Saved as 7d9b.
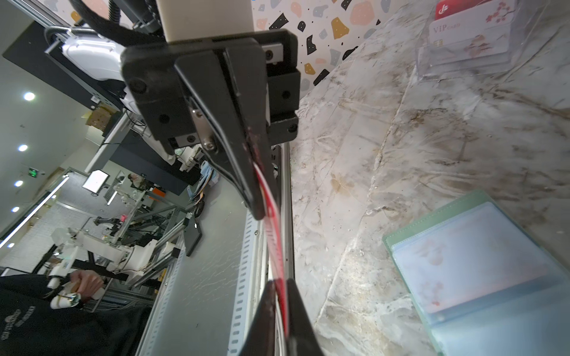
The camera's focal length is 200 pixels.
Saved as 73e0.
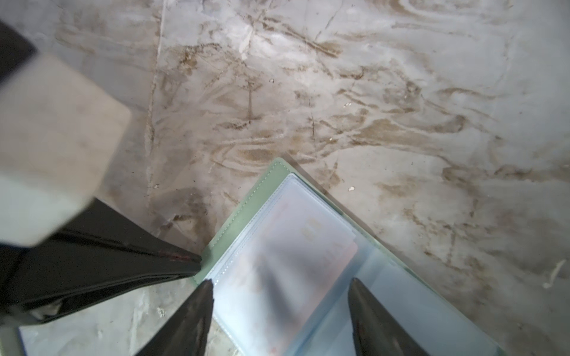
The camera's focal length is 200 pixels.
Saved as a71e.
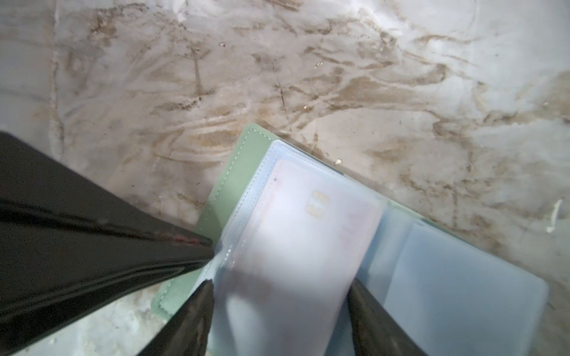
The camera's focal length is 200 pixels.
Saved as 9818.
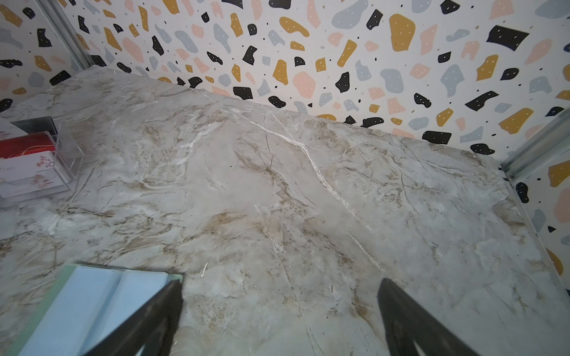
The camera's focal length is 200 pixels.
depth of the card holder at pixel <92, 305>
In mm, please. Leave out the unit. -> 240
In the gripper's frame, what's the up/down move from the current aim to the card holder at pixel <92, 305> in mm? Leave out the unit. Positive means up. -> -151
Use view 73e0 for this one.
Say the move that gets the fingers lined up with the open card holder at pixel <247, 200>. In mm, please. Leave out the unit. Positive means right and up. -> -23, +8
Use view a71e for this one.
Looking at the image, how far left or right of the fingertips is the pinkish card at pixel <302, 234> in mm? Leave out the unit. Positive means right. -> +12
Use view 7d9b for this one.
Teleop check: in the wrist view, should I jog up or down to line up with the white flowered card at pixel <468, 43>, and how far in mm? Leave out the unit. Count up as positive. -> +115
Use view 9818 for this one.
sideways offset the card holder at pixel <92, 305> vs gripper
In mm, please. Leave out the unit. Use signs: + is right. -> -225
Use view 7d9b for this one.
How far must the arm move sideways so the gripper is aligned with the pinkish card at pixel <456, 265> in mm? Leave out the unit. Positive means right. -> +157
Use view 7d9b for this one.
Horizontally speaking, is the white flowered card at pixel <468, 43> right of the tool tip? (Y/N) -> Y
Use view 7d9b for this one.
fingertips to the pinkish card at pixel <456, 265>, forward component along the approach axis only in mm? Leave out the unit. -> 60
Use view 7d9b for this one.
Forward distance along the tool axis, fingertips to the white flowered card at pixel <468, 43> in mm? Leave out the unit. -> 242
